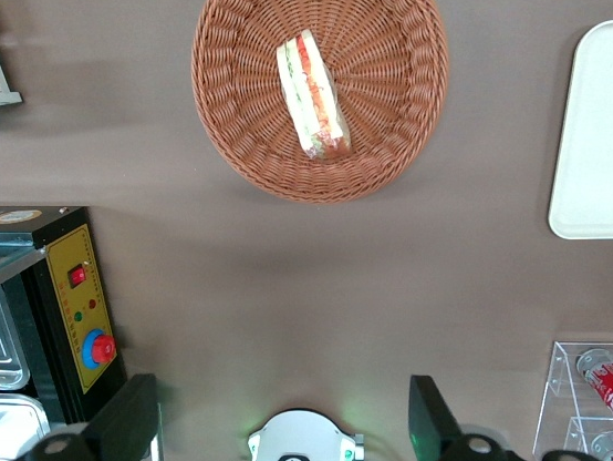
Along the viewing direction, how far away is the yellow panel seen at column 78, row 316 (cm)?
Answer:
60.1 cm
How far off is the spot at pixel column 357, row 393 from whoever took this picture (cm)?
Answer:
70.1 cm
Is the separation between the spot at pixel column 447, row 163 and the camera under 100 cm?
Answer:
yes
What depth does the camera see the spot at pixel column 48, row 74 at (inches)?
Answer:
22.7 in
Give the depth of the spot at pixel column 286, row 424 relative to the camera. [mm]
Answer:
689 mm
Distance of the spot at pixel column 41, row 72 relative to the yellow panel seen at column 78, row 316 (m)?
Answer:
0.329 m
